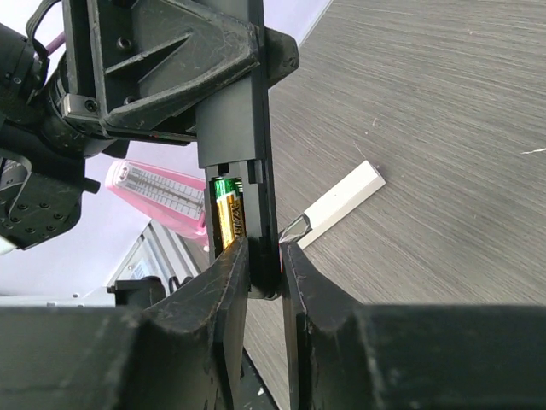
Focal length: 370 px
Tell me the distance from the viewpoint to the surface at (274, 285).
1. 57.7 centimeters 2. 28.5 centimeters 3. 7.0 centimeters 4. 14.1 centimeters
4
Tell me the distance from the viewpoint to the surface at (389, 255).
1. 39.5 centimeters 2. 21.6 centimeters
1
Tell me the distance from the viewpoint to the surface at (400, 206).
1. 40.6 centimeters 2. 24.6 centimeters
1
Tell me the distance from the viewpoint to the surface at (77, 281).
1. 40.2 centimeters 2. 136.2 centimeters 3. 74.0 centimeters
3
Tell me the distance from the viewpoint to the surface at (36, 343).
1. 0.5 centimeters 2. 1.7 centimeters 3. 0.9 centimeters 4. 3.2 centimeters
4
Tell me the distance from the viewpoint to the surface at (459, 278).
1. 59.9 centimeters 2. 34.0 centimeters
2
